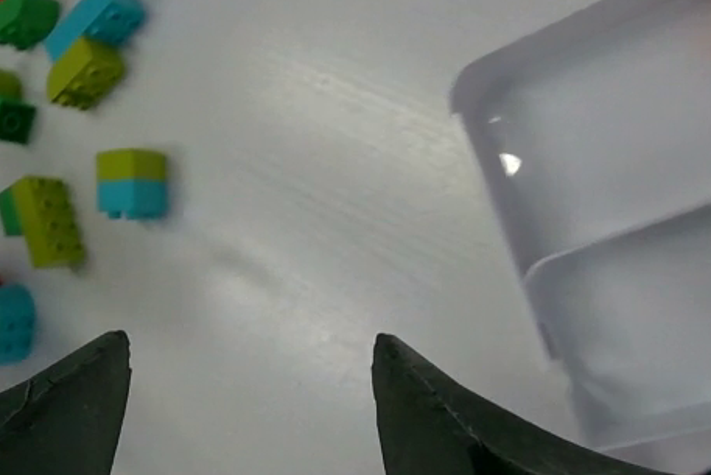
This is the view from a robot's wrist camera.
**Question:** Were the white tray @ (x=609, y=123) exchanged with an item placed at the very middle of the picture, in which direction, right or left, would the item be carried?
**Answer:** Right.

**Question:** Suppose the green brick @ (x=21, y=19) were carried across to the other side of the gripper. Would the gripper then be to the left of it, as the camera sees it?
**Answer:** Yes.

